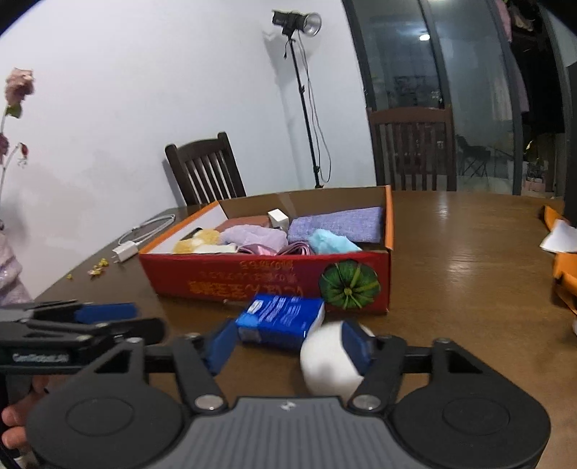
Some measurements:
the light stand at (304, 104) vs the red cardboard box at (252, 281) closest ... red cardboard box
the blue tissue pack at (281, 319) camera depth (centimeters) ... 23.6
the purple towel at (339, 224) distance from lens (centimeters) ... 38.4
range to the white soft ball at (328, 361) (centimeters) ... 17.8
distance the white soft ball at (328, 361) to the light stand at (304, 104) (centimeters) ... 174.5
